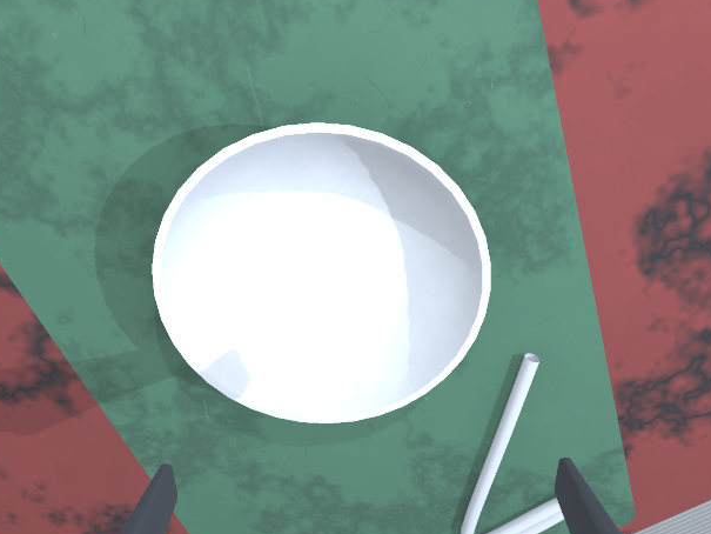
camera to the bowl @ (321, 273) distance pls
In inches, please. 9.2 in or so.
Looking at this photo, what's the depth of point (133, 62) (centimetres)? The camera is 20.1 cm from point (133, 62).
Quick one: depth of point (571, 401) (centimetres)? It's about 27.0 cm away.
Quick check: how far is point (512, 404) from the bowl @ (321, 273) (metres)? Around 0.109 m.
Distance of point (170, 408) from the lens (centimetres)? Its depth is about 26.8 cm.
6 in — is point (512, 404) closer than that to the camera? nope
